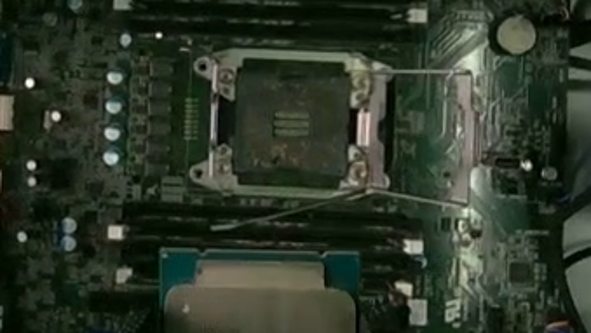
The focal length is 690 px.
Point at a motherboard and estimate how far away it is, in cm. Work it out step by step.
Location: (293, 100)
Endpoints: (2, 156), (557, 173)
Span in pixels = √((557 - 2)² + (173 - 156)²) = 555 px
Actual span ≈ 28.7 cm
Depth = focal length × actual span / span in pixels = 690 × 28.7 / 555 = 35.7 cm
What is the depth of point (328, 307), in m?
0.15
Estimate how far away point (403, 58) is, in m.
0.36
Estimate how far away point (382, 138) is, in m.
0.35
